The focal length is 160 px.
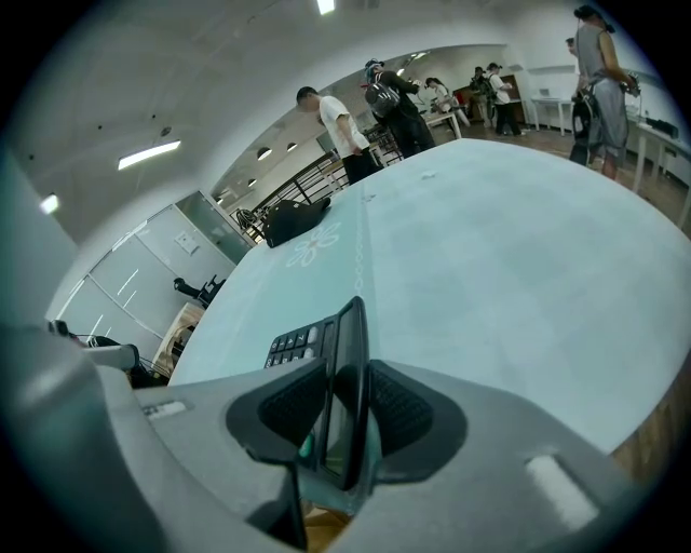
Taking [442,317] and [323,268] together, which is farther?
[323,268]

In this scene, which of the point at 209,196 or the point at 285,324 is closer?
the point at 285,324

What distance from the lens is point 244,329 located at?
0.936ft

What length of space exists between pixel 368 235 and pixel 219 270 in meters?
3.939

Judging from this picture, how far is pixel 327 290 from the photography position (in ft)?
0.762

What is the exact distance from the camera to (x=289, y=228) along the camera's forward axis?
474mm

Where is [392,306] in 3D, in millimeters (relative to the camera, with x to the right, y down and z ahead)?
(44, 30, 160)

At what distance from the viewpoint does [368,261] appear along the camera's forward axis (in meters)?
0.228

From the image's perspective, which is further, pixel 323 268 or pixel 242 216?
pixel 242 216

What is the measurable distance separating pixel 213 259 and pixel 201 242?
460mm

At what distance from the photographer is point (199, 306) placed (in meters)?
2.343

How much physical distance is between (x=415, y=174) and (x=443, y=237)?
0.990 ft

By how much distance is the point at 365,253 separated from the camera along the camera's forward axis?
0.809 feet

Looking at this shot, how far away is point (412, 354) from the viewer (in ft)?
0.383

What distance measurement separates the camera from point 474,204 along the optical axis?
19.0 centimetres

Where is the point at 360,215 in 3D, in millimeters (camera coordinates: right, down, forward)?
(26, -141, 358)

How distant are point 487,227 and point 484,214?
30 millimetres
